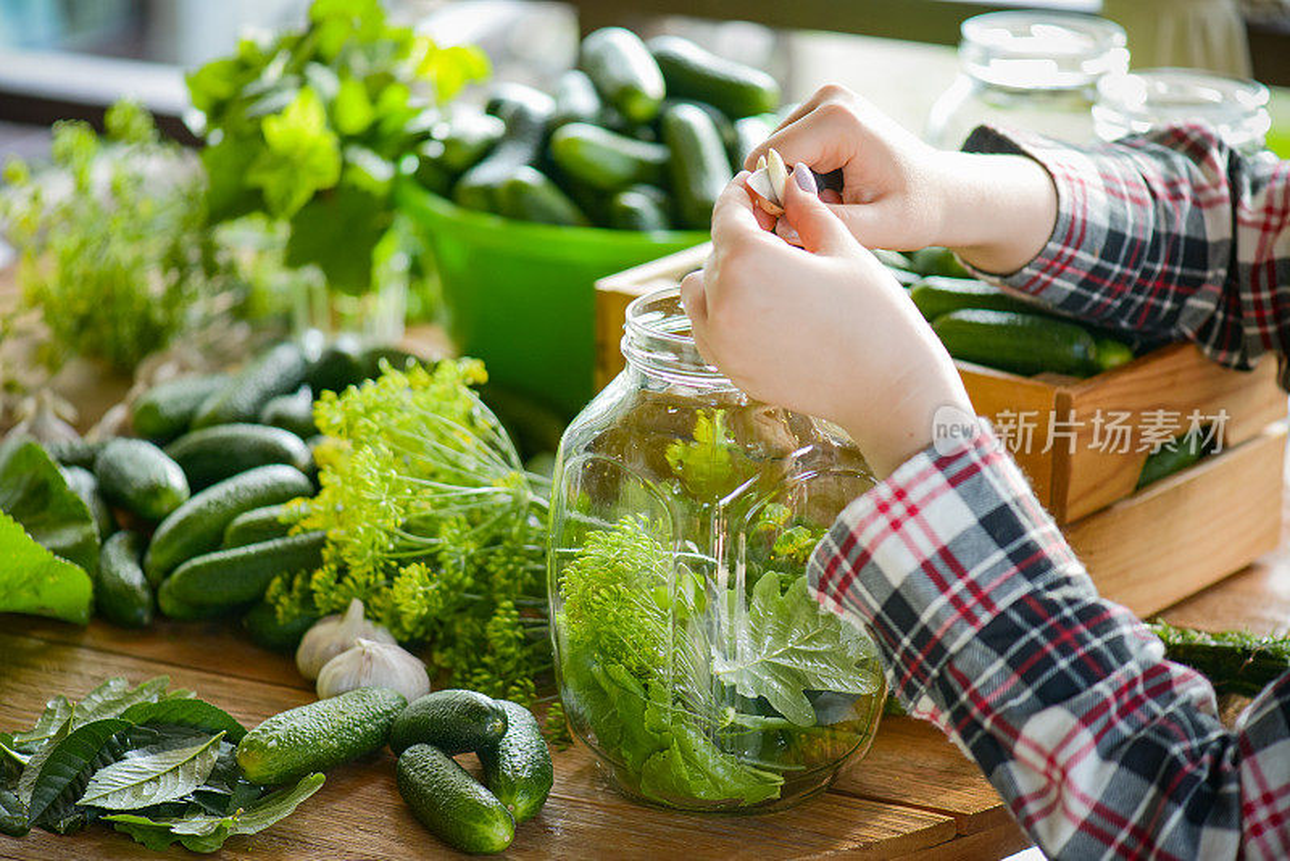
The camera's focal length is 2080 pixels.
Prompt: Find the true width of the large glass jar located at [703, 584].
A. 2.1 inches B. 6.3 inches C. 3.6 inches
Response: B. 6.3 inches

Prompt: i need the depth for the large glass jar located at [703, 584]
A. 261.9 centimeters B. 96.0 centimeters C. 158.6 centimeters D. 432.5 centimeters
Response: B. 96.0 centimeters

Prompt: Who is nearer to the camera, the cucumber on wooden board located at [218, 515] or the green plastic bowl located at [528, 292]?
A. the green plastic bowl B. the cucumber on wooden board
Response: B. the cucumber on wooden board

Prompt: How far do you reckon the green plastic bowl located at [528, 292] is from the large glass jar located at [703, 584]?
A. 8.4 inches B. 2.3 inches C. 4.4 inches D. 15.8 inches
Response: D. 15.8 inches

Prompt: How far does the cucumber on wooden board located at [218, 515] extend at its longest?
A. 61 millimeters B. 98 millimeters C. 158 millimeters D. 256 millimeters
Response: B. 98 millimeters

